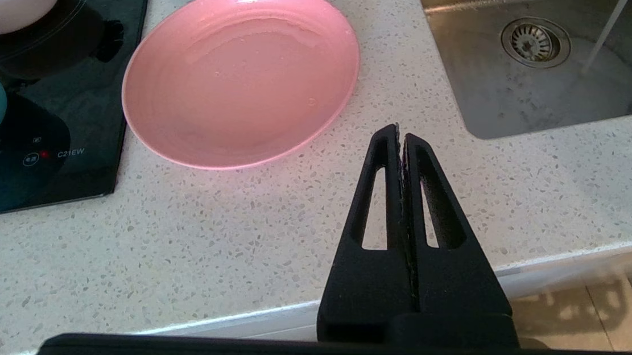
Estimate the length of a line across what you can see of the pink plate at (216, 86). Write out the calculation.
Real span ~ 20.5 cm
Opposite edges: (127, 120), (355, 34)
Apparent span = sqrt((355 - 127)**2 + (120 - 34)**2) = 244 px
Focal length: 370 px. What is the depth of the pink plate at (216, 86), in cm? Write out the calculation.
Distance = focal length * real span / apparent span = 370 * 20.5 / 244 = 31.1 cm
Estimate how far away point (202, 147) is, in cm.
30.0
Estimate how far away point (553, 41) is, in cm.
62.6
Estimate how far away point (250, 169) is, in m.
0.30
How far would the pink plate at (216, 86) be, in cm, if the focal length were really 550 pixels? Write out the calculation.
Distance = focal length * real span / apparent span = 550 * 20.5 / 244 = 46.2 cm
